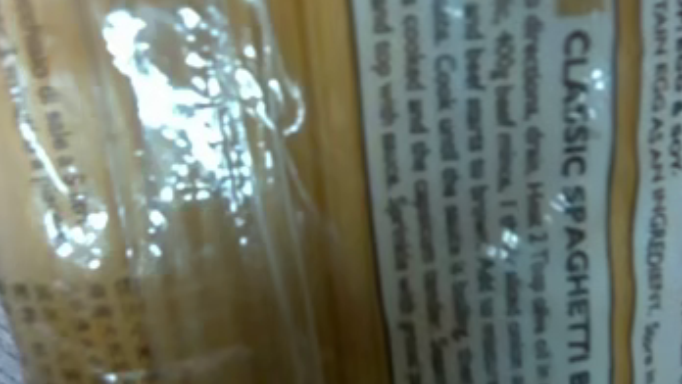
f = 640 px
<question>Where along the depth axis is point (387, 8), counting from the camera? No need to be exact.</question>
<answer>5 centimeters</answer>
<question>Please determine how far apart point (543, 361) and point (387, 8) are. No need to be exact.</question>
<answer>4 centimeters</answer>
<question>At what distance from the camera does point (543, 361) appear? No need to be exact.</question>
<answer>6 centimeters</answer>
